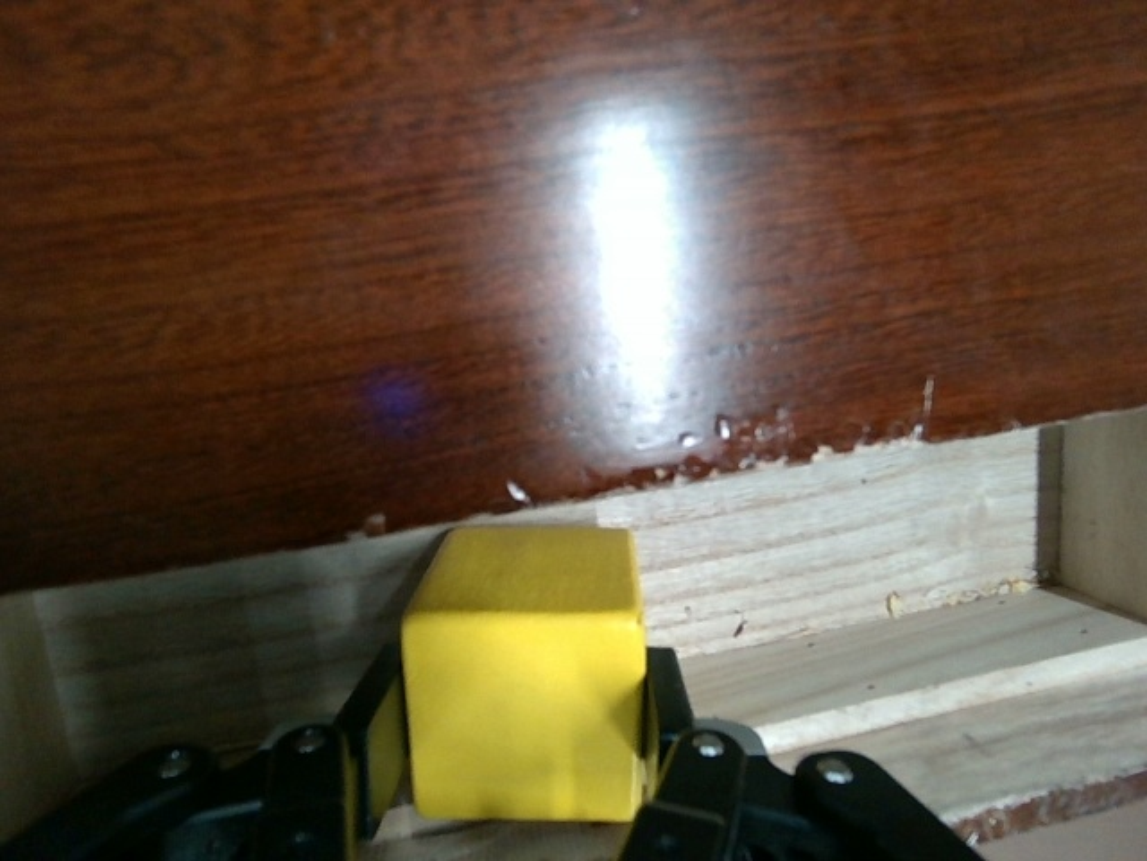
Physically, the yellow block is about 6.7cm in length.
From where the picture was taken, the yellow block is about 13.7cm away.
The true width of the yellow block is 4.8cm.
